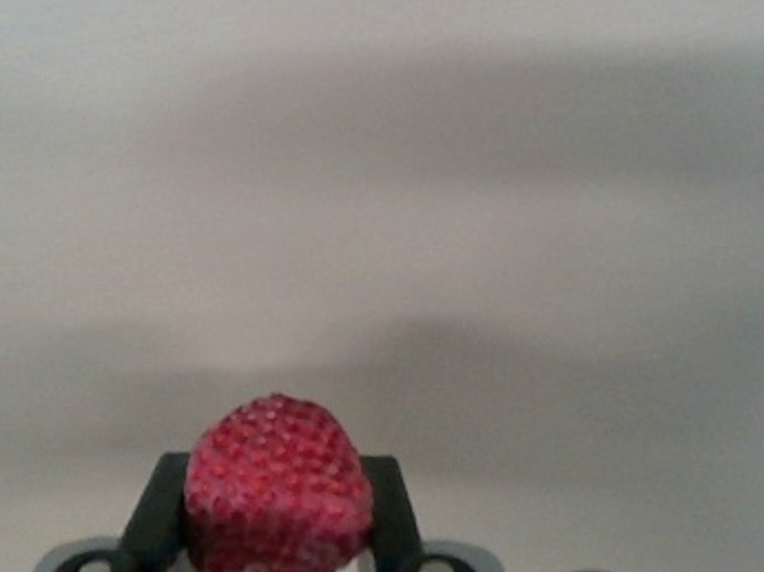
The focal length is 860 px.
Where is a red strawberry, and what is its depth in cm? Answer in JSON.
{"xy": [275, 484], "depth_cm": 13.1}
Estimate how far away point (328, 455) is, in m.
0.137
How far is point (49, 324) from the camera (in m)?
0.213
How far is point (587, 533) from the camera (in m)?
0.229
